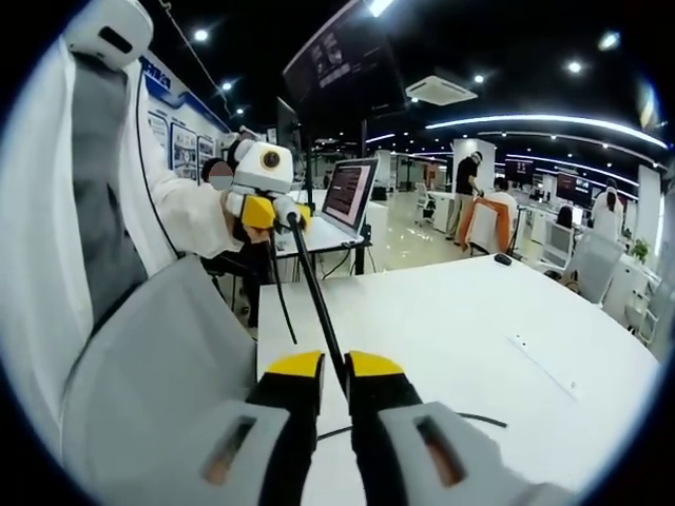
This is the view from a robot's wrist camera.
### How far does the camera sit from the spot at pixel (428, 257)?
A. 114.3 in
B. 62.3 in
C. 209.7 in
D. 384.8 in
A

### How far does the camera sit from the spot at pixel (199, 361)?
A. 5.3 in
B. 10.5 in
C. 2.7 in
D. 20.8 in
B

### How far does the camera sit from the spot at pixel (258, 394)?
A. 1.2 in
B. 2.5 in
B

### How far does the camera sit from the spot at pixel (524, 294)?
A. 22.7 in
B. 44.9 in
A

